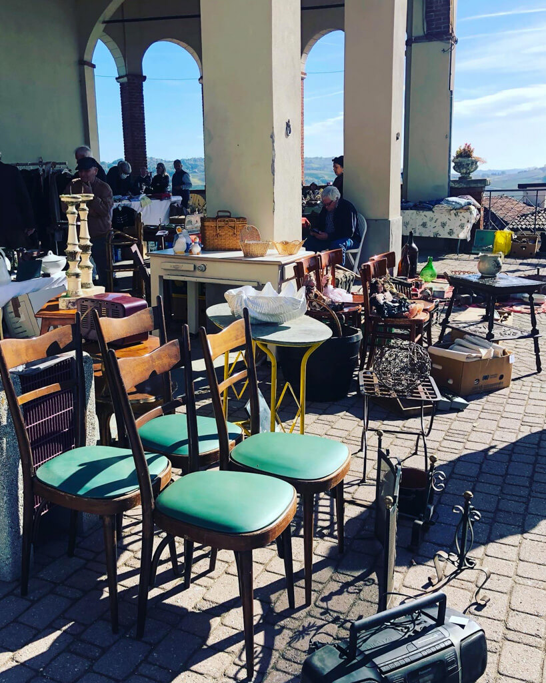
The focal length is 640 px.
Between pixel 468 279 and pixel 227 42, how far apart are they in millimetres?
3210

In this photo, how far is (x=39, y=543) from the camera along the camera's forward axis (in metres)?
3.16

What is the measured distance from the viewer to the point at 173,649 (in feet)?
8.09

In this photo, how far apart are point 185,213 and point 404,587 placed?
34.9 ft

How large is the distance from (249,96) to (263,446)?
4243 millimetres

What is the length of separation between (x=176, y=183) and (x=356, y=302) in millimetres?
9606

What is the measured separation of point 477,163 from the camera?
13.7m

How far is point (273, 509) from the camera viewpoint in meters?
2.37

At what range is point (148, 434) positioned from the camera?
3.05m

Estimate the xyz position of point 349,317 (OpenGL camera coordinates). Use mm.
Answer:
(667, 214, -5652)

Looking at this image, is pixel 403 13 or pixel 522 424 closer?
pixel 522 424

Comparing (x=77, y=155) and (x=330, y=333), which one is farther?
(x=77, y=155)

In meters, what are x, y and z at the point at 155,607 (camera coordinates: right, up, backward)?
(-0.50, -1.12, -2.72)

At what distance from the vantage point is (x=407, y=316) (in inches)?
211

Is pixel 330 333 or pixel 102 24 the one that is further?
pixel 102 24

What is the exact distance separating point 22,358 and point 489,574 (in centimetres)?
218

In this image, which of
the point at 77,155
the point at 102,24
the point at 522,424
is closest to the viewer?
the point at 522,424

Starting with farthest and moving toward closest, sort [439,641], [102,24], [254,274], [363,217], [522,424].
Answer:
[102,24] > [363,217] > [254,274] > [522,424] > [439,641]

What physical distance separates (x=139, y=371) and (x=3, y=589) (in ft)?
3.83

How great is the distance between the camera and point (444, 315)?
786 centimetres

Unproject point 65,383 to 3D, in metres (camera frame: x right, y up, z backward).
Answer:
(-0.95, -0.19, -2.96)

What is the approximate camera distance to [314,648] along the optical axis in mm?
2170

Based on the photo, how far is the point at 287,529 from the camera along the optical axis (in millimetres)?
2637
